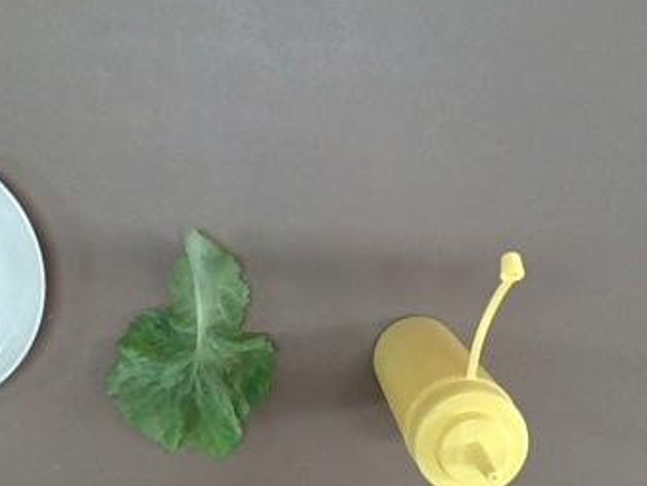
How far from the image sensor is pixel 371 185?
539mm

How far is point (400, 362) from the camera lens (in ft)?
1.59

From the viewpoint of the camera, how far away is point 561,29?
20.93 inches

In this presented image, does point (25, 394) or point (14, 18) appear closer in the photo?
point (14, 18)

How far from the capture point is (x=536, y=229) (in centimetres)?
55.1

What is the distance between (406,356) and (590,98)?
22.4cm

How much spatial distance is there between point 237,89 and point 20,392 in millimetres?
280

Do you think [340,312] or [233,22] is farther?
[340,312]

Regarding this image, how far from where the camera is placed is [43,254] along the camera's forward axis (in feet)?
1.74

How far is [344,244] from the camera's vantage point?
0.54 meters

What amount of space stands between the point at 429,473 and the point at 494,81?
27.8cm

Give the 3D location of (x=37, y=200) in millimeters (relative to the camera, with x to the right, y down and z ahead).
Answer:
(-207, -31, 524)

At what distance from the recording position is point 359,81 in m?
0.53

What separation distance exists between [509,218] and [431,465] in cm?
21.8

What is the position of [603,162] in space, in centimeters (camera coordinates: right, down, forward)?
(19.6, -5.6, 54.7)

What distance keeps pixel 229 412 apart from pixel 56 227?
18.5 centimetres

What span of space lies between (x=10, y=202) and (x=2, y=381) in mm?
140

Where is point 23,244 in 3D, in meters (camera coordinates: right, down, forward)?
(-0.214, 0.001, 0.515)

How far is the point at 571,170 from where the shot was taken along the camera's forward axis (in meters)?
0.55

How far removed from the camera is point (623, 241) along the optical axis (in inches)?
21.91
